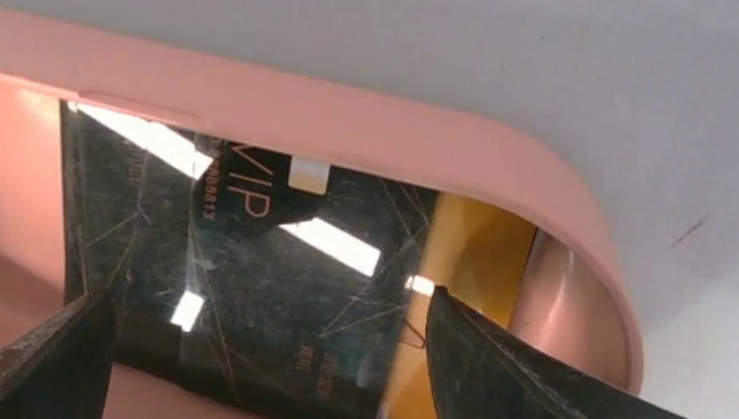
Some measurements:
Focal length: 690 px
Input: Estimate how far from the lens the spot at pixel <96, 185> is. [centimeters] Just the number.
Output: 16.2
Input: In the actual world, the spot at pixel <722, 172> is how far from the spot at pixel <723, 35>? [centimeters] Just the number.
Output: 2.7
Input: Camera-to-spot at pixel <0, 179> range? [centimeters] Just the number.
Output: 18.0
Input: What's the 3D distance the spot at pixel <96, 185> to the spot at pixel <131, 292>? [centimeters] Just the number.
Output: 3.1
Input: What depth would a depth sensor at the camera report for the spot at pixel <131, 292>? [centimeters] Just the number.
Output: 17.5
Input: The spot at pixel <722, 172> is how far from the camera? [centimeters] Just the number.
Output: 14.7
Input: Say how far the spot at pixel <0, 179> is from the spot at pixel <140, 70>. [centimeters] Just the number.
Output: 7.6
Input: In this picture, how far from the camera is the spot at pixel <289, 90>? [centimeters] Just the number.
Output: 14.0
